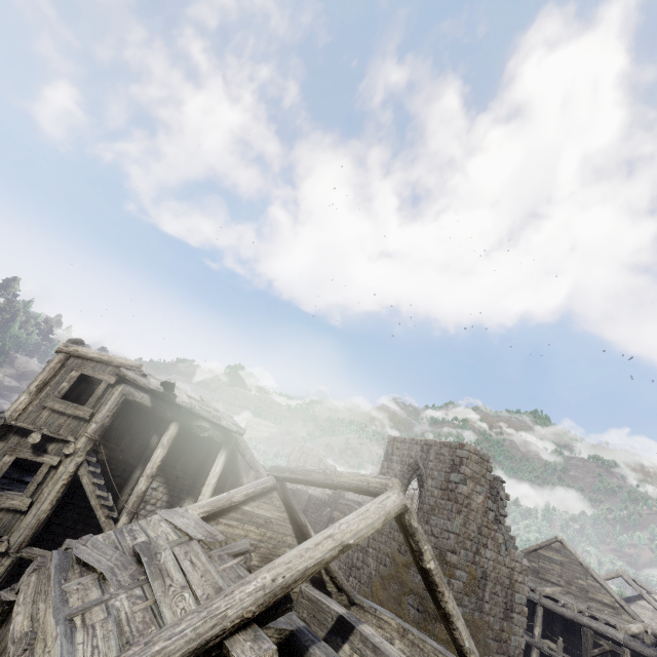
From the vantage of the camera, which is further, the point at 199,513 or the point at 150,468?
the point at 150,468

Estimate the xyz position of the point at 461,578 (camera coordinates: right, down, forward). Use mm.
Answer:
(5764, 10837, 14242)

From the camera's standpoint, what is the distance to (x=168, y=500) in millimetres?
13633

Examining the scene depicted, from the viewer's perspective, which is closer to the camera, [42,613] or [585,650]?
[42,613]

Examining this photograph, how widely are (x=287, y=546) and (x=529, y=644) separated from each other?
68.0 feet

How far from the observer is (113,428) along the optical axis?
42.7 ft

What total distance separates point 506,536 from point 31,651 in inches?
815

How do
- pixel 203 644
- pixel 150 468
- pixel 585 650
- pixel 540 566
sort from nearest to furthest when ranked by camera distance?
pixel 203 644 < pixel 150 468 < pixel 585 650 < pixel 540 566

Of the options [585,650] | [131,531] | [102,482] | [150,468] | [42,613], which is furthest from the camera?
[585,650]

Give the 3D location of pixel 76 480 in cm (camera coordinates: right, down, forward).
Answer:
(-928, 561, 1209)

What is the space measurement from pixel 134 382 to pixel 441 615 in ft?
36.8

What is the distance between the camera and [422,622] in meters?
13.7

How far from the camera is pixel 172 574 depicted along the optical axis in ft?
16.6

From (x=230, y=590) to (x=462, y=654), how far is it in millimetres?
6233

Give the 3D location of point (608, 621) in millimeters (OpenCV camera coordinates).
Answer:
(15448, 16185, 18141)

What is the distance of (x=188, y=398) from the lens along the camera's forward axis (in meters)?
13.1

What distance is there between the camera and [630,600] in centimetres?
2858

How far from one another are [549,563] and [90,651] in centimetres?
2965

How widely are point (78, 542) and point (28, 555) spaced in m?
5.62

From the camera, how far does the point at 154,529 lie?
697cm

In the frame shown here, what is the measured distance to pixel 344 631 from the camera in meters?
8.02

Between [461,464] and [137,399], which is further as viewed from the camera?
[461,464]

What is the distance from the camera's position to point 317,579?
1026cm
